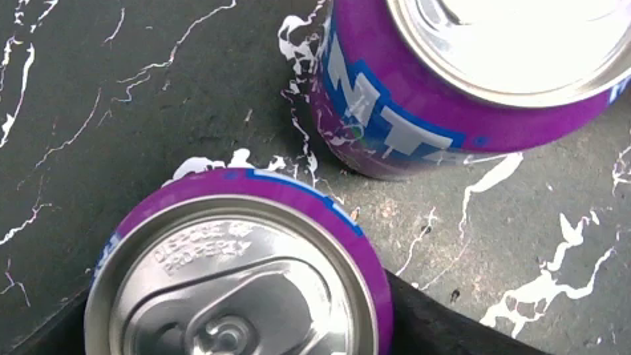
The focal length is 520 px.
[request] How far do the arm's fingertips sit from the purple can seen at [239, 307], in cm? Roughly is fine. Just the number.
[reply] 5
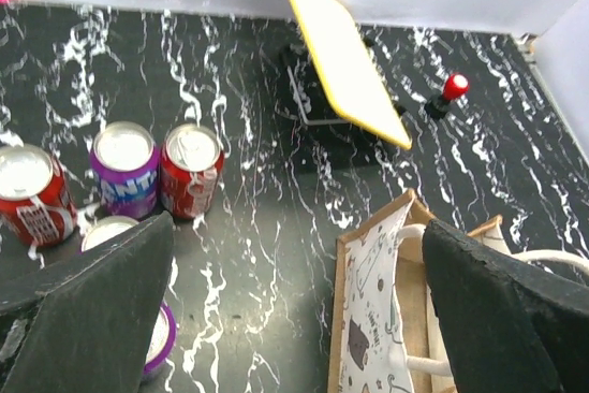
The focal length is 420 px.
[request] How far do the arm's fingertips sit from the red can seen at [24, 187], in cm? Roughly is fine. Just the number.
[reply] 32
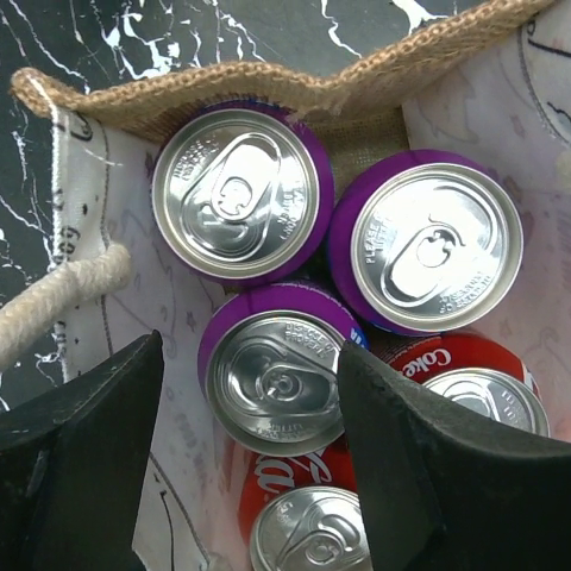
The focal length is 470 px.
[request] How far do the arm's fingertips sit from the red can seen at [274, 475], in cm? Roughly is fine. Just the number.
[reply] 6
